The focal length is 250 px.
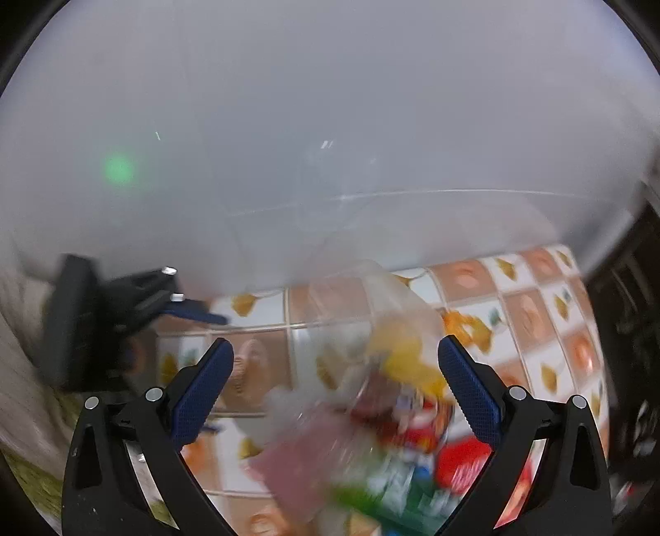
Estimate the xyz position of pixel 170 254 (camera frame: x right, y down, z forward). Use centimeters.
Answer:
(-19.7, -2.2, 25.5)

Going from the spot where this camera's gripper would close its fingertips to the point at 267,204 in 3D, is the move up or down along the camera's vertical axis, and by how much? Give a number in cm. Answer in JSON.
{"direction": "up", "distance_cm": 10.3}

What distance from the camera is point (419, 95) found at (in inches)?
6.55

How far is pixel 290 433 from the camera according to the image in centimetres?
23.2

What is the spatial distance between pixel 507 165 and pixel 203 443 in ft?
1.608

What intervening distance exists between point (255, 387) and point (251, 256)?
153 mm

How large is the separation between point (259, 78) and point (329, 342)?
272 millimetres

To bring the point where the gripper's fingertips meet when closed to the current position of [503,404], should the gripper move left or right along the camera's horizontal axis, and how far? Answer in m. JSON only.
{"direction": "right", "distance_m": 0.047}

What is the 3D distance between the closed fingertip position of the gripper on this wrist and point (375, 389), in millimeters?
112

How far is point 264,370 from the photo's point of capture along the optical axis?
10.56 inches

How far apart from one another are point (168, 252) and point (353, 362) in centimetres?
25.3

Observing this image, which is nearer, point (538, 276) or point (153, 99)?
point (153, 99)

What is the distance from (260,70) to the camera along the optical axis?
0.131 m

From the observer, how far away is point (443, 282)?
0.342 metres

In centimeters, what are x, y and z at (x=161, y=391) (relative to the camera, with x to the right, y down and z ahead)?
(-6.2, 4.2, 6.7)

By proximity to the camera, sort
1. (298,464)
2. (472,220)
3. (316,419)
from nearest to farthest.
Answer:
(298,464)
(316,419)
(472,220)

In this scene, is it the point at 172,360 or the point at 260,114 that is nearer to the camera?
the point at 260,114

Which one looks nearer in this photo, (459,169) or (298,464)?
(298,464)

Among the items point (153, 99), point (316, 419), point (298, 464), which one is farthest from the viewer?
point (316, 419)

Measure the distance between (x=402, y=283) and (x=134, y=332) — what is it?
322mm

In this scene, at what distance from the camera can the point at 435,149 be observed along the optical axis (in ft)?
0.707

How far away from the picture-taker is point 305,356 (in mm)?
279

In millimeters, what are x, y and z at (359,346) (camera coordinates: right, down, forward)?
(26, 86, 288)

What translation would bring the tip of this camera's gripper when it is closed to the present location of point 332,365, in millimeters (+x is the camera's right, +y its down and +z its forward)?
(-6, 68, 146)

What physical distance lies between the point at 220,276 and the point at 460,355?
0.294m

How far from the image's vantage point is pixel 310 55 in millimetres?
129

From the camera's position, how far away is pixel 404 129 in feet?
0.638
